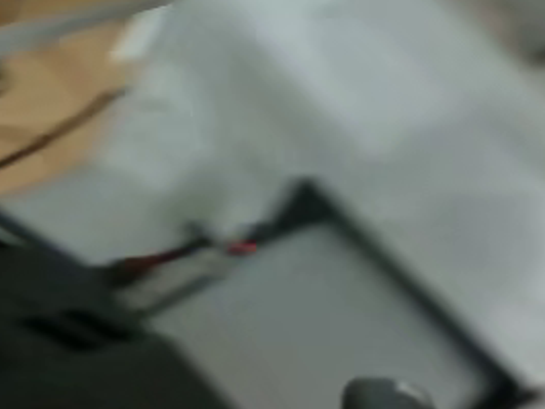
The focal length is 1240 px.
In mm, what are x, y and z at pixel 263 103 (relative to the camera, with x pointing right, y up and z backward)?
(-5, 64, -784)

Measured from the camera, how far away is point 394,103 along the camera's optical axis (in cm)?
72.2

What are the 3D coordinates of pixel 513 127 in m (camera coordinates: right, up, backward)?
(0.126, 0.041, -0.682)

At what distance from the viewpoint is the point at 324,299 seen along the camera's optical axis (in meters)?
0.697

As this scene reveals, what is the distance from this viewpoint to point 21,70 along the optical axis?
1.316m

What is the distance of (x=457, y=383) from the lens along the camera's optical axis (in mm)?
697

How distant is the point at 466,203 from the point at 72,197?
271 millimetres

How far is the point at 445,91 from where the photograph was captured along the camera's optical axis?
70.2 cm

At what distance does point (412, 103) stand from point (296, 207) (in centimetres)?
11.1

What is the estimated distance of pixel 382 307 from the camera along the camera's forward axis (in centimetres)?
71.5

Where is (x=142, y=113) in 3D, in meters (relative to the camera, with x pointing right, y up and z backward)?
(-0.089, 0.063, -0.856)

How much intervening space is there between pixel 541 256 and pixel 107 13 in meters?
0.753

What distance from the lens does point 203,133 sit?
82.5cm

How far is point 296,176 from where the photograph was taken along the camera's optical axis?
0.780 metres

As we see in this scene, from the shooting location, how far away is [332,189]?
0.762 metres
